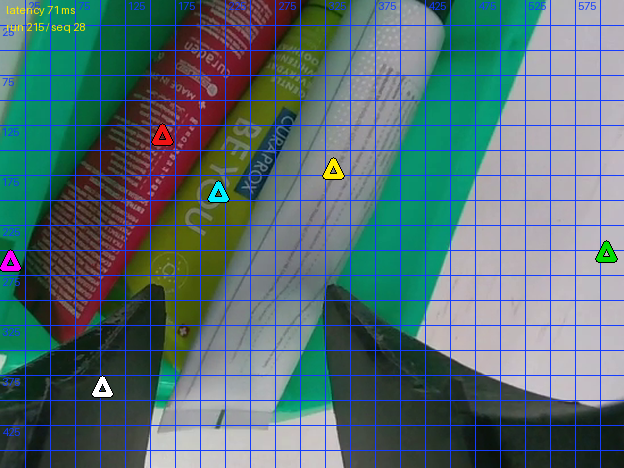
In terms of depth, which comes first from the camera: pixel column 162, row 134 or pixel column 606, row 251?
pixel column 162, row 134
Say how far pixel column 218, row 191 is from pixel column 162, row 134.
approximately 0.024 m
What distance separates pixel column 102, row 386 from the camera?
approximately 0.080 m
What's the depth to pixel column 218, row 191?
approximately 0.148 m
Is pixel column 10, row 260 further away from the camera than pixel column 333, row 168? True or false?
false
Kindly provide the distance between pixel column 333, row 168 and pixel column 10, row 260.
approximately 0.083 m
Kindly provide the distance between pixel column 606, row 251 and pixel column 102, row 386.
approximately 0.327 m
